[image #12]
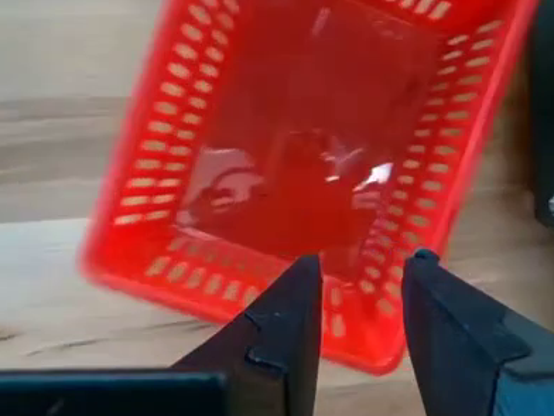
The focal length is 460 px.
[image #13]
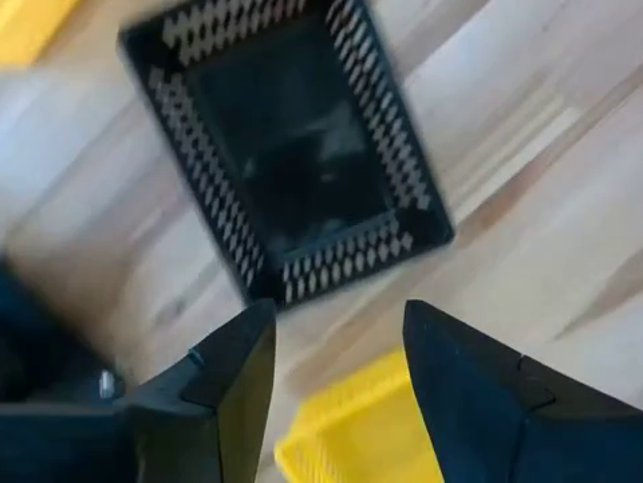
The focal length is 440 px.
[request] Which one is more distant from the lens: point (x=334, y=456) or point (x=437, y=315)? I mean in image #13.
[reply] point (x=334, y=456)
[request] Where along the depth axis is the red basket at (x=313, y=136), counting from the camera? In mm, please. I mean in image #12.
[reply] 206
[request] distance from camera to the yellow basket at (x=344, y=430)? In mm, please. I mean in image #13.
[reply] 302
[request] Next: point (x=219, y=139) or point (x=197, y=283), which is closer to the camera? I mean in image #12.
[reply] point (x=197, y=283)
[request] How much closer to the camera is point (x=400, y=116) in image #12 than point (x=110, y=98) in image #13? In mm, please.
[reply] 47
